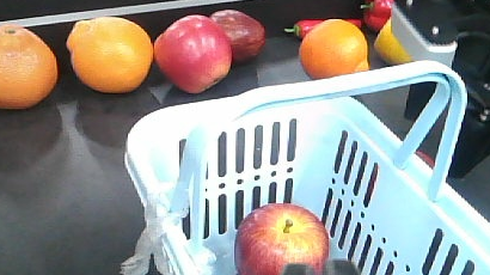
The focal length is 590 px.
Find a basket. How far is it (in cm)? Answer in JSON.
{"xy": [304, 144], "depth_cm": 51.8}
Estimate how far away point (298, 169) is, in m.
0.533
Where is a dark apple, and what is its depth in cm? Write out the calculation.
Pixel: (280, 233)
Edges: (236, 259), (326, 233)
Span in pixels = √((326 − 236)² + (259 − 233)²) = 94 px
Actual span ≈ 7.7 cm
Depth = focal length × actual span ÷ span in pixels = 590 × 7.7 ÷ 94 = 48.3 cm
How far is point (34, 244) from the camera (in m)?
0.522
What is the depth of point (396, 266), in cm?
45.9
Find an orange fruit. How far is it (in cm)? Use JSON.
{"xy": [12, 65], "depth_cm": 63.9}
